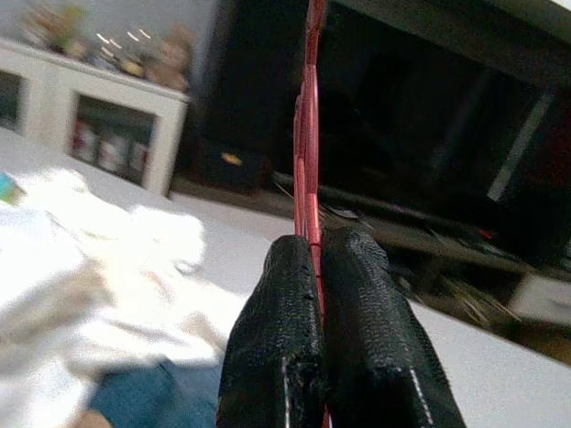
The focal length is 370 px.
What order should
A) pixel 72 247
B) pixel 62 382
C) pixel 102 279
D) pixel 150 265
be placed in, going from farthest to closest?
pixel 150 265
pixel 102 279
pixel 72 247
pixel 62 382

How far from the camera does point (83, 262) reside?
0.274 m

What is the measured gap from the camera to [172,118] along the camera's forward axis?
1.166 m

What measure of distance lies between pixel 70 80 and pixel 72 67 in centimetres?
3.7

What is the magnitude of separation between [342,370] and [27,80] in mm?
1277

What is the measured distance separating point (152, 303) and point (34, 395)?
0.391ft

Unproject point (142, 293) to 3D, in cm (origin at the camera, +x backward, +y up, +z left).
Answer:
(-32.8, -7.1, 12.7)

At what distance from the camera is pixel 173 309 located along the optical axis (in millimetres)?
327

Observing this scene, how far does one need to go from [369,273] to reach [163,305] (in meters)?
0.289

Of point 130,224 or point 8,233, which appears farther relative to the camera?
point 130,224

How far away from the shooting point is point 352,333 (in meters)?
0.062

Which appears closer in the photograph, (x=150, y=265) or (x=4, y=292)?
(x=4, y=292)

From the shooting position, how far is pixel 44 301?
0.255 m

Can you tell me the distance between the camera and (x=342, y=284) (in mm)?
74

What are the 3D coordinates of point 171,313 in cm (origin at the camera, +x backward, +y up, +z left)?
(-32.2, -8.7, 9.9)

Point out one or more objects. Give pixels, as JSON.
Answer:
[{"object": "red wire", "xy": [310, 129]}]

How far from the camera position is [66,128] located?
43.30 inches

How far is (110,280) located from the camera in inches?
12.97
